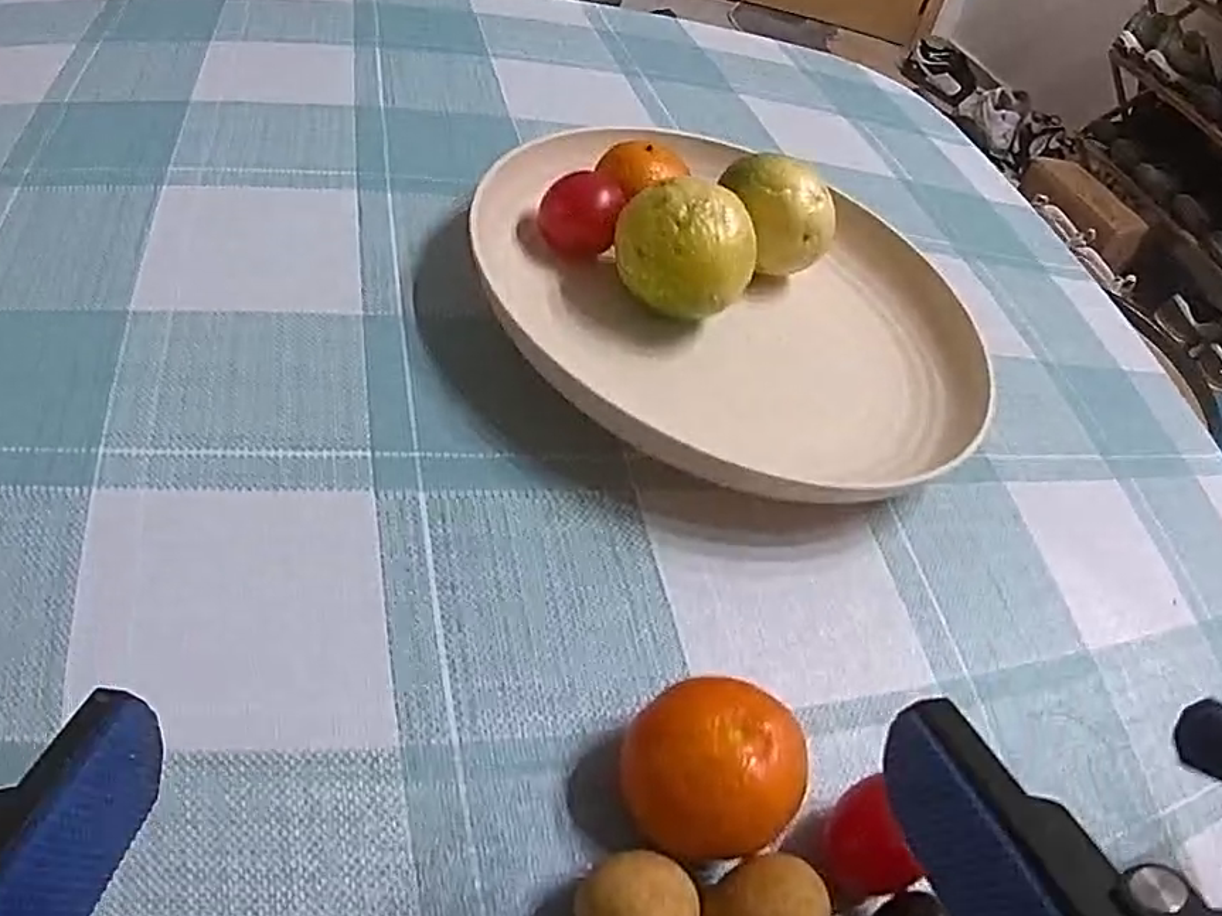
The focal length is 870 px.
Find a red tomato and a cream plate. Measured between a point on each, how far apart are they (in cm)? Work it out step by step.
Red tomato: pixel (581, 208), depth ≈ 29.8 cm
Cream plate: pixel (847, 381), depth ≈ 30.2 cm
Offset across the image ≈ 11.5 cm
Depth offset = 30.2 − 29.8 = 0.4 cm
Total distance = √(offset across the image² + depth offset²) = √(11.5² + 0.4²) = 11.5 cm
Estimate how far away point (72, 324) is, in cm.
24.9
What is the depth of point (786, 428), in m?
0.278
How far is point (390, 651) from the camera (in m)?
0.200
